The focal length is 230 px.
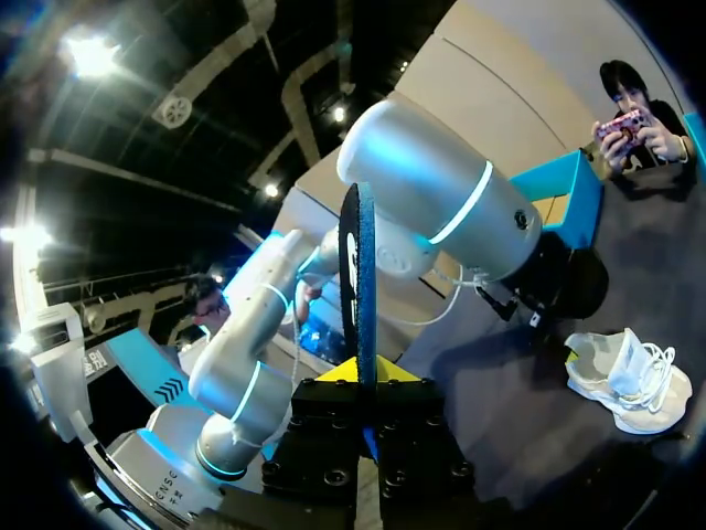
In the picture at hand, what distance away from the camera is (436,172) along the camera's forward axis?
6.28 inches

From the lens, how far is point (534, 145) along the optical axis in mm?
1565

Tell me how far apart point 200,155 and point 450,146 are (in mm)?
4636

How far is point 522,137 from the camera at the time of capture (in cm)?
158.2

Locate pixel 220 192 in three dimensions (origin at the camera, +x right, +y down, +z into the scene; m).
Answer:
(-3.279, -1.742, 4.156)

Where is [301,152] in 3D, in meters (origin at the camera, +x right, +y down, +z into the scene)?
(-1.635, -2.899, 4.987)

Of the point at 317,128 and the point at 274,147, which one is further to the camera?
the point at 317,128

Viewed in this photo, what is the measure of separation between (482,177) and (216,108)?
429.7 centimetres

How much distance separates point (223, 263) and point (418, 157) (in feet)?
21.700

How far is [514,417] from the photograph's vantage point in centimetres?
33.6

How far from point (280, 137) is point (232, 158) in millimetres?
1199

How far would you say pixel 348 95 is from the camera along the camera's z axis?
430.1cm

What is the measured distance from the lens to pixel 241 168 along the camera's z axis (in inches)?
161.16

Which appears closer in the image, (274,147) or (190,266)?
(274,147)

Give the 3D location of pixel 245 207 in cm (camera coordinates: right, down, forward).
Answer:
(-310.2, -162.7, 511.0)

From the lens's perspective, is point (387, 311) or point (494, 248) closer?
point (494, 248)

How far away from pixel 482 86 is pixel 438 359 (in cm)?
224.4

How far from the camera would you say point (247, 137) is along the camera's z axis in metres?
3.554

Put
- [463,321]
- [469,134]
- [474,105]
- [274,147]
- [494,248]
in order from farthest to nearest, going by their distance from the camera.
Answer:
[274,147], [469,134], [474,105], [463,321], [494,248]

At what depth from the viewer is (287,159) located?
4980 mm

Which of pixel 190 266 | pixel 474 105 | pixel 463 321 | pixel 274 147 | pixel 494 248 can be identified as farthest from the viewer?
pixel 190 266

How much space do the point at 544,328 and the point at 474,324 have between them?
0.271 meters

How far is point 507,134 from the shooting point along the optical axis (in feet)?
5.395
